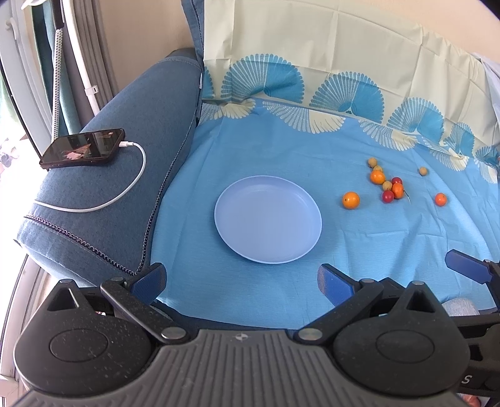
From where this photo was taken, how far away is the blue sofa armrest at [96, 246]? Report lengths in millimetres. Digits only.
246
Is the phone at [92, 147] nearer the camera than the pale blue plate at [268, 219], or is it the reverse?
phone
I need the width of the pale blue plate at [268, 219]. Report lengths in millimetres. Digits only.
192
